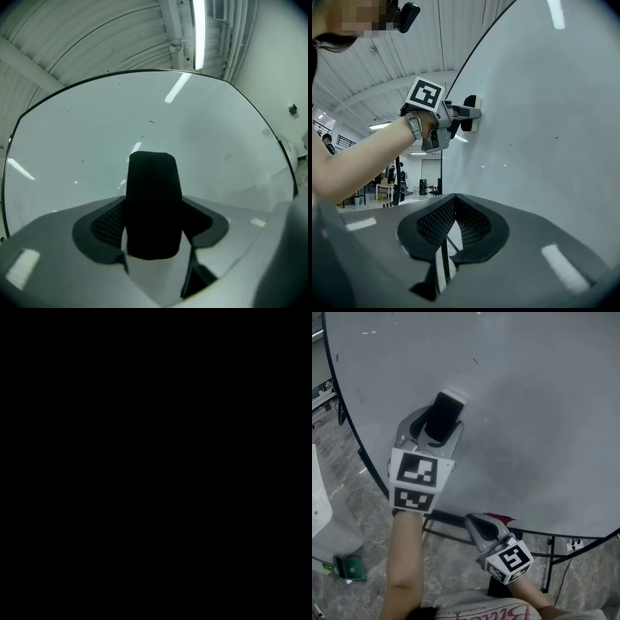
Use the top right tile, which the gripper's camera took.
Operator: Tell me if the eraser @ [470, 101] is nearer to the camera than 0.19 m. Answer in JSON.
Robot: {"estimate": false}
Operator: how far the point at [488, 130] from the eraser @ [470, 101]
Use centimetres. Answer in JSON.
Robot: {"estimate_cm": 11.4}
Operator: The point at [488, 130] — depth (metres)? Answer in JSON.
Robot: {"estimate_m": 0.221}
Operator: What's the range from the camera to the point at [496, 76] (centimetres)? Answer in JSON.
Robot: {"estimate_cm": 19.2}
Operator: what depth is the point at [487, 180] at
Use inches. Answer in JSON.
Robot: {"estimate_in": 8.4}
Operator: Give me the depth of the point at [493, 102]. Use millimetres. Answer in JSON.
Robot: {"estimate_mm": 206}
